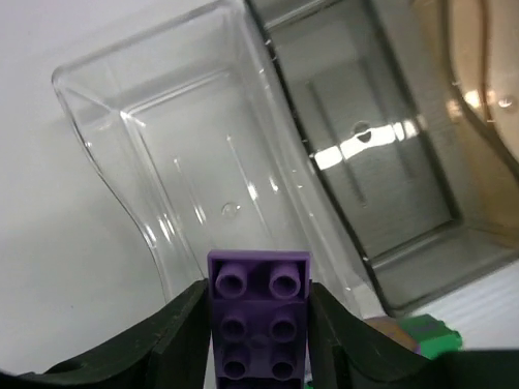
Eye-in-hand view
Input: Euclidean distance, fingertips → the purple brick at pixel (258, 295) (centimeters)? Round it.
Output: Around 2 cm
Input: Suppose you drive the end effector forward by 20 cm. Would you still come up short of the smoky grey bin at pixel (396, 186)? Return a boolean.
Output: False
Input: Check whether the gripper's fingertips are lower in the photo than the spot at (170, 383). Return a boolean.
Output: False
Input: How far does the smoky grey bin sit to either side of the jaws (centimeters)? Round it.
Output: Right 8 cm
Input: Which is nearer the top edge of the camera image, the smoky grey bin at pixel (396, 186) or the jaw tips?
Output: The smoky grey bin at pixel (396, 186)
